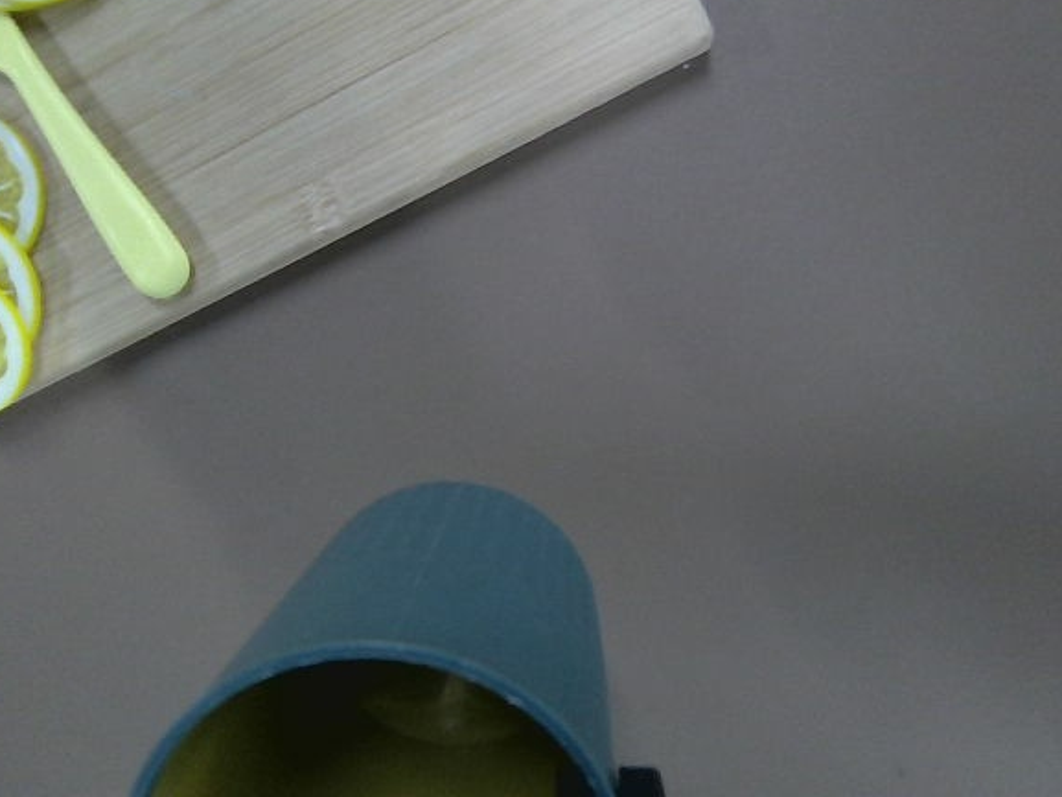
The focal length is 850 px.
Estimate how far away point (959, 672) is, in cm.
31.1
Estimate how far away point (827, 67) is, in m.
0.288
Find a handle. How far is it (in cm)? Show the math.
Location: (151, 258)
Opposite edges: (9, 58), (176, 292)
Size in the image = √((176 - 9)² + (292 - 58)²) = 287 px
True size ≈ 9.8 cm
Distance = focal length · true size / size in the image = 850 · 9.8 / 287 = 29.0 cm
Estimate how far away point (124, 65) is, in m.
0.295
